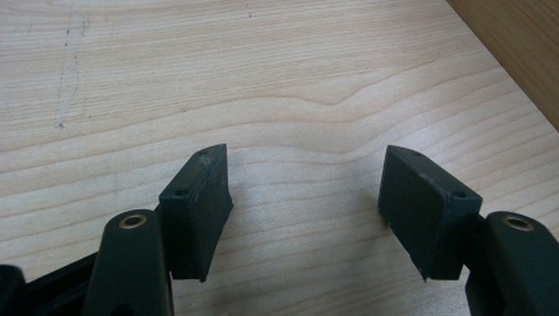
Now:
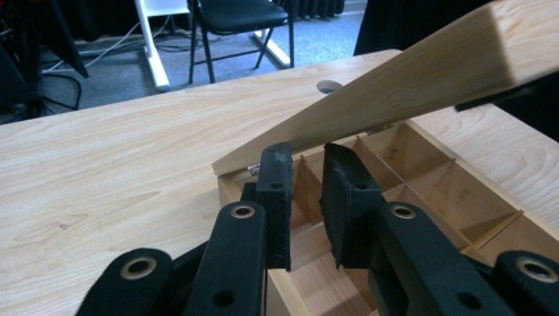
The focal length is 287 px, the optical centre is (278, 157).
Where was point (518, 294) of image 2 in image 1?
on the gripper
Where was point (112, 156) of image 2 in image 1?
out of view
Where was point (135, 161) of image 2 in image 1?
out of view
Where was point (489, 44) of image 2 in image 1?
moved
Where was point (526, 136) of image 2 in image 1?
out of view
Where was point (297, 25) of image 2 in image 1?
out of view
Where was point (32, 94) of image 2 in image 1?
out of view
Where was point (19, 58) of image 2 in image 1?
out of view
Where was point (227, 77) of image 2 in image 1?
out of view
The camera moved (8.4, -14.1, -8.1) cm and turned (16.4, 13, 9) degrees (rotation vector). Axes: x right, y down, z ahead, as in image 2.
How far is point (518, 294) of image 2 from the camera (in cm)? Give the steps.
Same point in image 1: it moves with the camera, so can't triangulate
Estimated depth ≈ 5.2 cm
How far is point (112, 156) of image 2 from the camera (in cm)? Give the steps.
Same point in image 1: out of view, so can't triangulate
Estimated depth ≈ 35.4 cm
